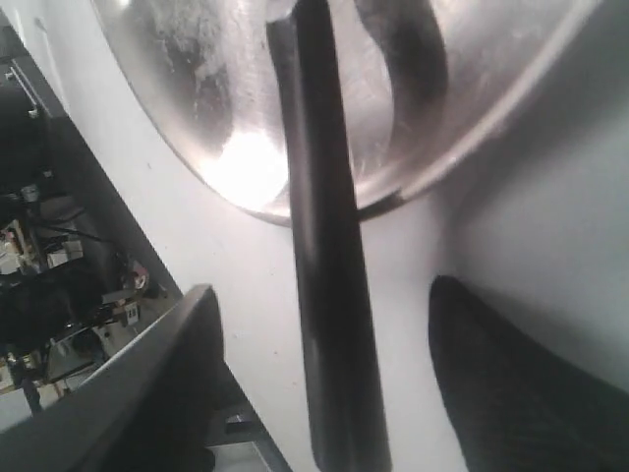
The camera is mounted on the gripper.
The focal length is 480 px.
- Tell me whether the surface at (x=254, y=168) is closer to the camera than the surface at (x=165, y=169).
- Yes.
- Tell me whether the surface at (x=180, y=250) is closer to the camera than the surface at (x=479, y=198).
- No.
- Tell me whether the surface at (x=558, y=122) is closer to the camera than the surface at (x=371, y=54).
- Yes.
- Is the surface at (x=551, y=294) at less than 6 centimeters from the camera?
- No.
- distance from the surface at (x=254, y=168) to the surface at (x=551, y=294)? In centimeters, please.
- ~10.2 centimeters.
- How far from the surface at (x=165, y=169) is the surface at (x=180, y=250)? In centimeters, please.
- ~5.0 centimeters.
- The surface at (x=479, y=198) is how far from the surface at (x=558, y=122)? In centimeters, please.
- ~2.5 centimeters.
